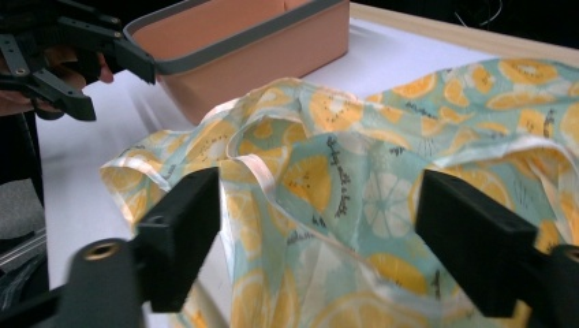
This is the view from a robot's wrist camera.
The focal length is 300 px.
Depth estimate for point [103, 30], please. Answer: Maybe 0.256 metres.
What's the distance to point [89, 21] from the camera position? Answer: Looks like 0.261 metres.
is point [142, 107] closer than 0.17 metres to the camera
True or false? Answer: false
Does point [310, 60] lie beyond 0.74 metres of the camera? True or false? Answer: false
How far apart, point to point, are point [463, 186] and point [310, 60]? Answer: Roughly 0.329 metres in a straight line.
